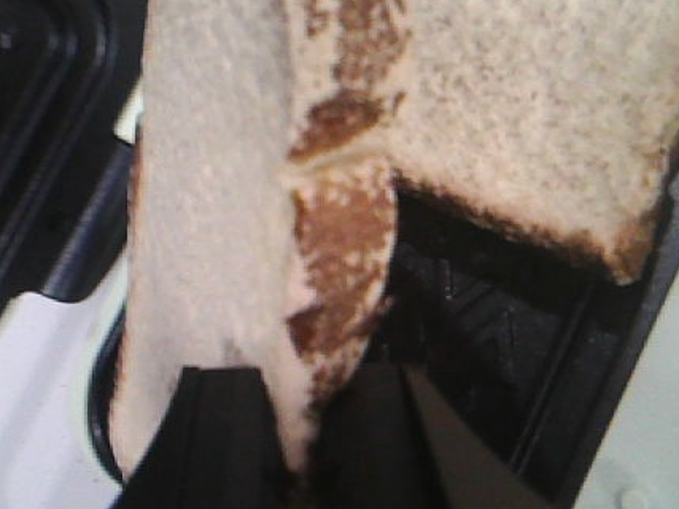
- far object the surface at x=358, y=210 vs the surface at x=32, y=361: surface at x=32, y=361
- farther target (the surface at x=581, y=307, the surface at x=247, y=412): surface at x=581, y=307
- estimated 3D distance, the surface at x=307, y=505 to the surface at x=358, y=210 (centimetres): 4.0
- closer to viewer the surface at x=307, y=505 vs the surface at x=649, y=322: surface at x=307, y=505
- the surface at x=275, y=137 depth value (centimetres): 9.8
